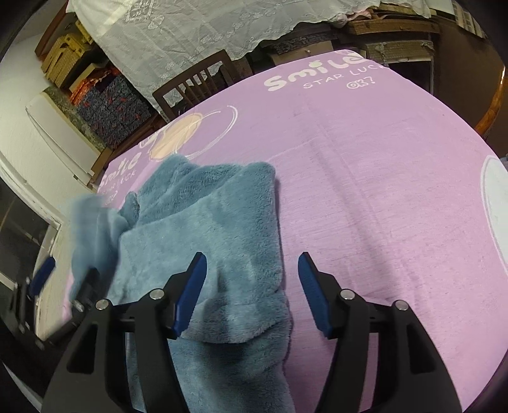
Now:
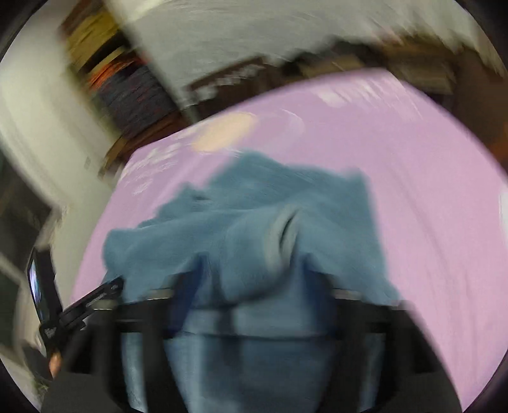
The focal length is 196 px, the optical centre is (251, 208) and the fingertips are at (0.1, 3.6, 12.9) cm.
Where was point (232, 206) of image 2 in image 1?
[152, 211]
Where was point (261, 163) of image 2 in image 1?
[177, 166]
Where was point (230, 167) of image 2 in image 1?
[156, 175]
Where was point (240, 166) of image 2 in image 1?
[162, 173]
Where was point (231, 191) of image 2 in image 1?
[153, 197]
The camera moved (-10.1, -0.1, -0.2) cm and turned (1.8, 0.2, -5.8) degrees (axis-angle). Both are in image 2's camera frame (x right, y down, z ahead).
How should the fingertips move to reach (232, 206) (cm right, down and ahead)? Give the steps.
In image 1: (152, 211)
Lens distortion: too large to triangulate
Depth by eye ≈ 21.6 cm
Right of the camera = (x − centre x) × depth / focal length = (232 − 251) × 21.6 / 196 = -2.1 cm
Down from the camera = (y − centre y) × depth / focal length = (206 − 208) × 21.6 / 196 = -0.2 cm
Offset = (right, down, depth) − fingertips = (-2.1, -0.2, 21.6) − (0.1, 3.6, 12.9) = (-2.2, -3.8, 8.7) cm
Between the fingers? no
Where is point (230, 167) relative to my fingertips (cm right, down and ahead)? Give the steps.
In image 1: (156, 175)
Lens distortion: too large to triangulate
Depth by eye ≈ 24.3 cm
Right of the camera = (x − centre x) × depth / focal length = (230 − 251) × 24.3 / 196 = -2.6 cm
Down from the camera = (y − centre y) × depth / focal length = (167 − 208) × 24.3 / 196 = -5.1 cm
Offset = (right, down, depth) − fingertips = (-2.6, -5.1, 24.3) − (0.1, 3.6, 12.9) = (-2.7, -8.7, 11.4) cm
Between the fingers? no
